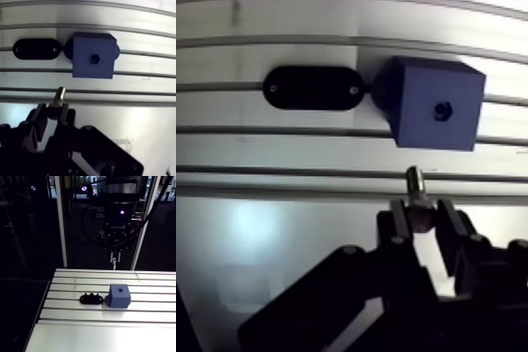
Which would the camera see as farther away: point 259,223 or the blue cube-shaped block at 430,104?
Point 259,223.
What's the length of the vector from point 364,52 to the blue cube-shaped block at 430,104?
10 cm.
Quick one: point 207,292 nearer the lens than point 213,13? Return a boolean.
False
What is the depth value of point 200,132?
39 cm.
